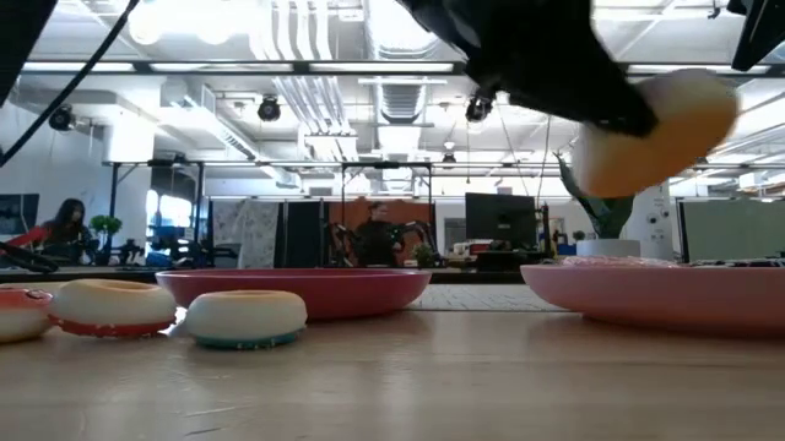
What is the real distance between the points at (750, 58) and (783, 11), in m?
0.051
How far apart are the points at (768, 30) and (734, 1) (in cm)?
12.2
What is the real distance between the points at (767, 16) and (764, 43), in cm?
1.7
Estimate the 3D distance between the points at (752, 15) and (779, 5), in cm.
5.8
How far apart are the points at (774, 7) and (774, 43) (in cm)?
5.3
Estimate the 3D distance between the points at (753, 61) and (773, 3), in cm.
5.5
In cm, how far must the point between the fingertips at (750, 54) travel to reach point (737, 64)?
2.0
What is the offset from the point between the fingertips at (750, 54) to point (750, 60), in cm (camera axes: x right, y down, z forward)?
1.4, -0.2, 1.6
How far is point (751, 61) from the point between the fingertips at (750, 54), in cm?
2.1
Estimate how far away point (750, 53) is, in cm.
30.8
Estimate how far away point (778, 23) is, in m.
0.265
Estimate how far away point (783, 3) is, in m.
0.261
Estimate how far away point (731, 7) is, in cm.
36.5
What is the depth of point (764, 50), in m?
0.304
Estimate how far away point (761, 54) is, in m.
0.305
